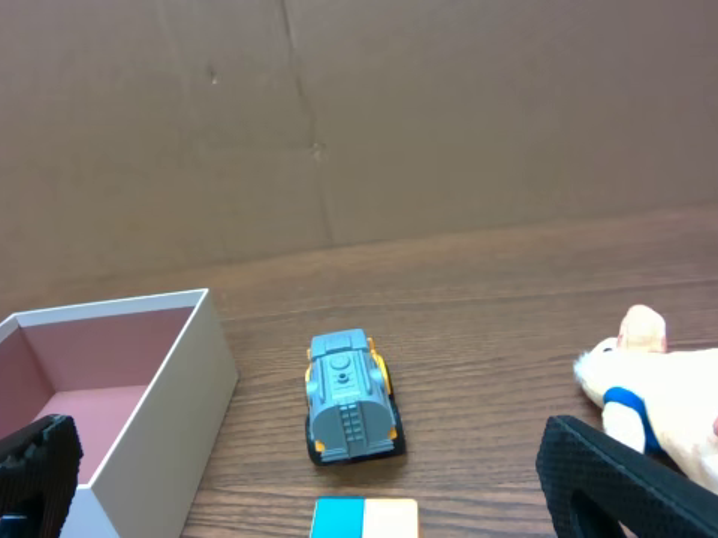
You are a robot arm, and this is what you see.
[request] If someone at the camera is told to take the leftmost of the two, which do they pick, the grey-and-yellow toy truck at (350, 395) or the plush duck at (694, 411)?
A) the plush duck
B) the grey-and-yellow toy truck
[reply] B) the grey-and-yellow toy truck
[request] To tow the plush duck at (694, 411) toward the nearer side edge of the picture, do you pull it left?
A) yes
B) no
[reply] B) no
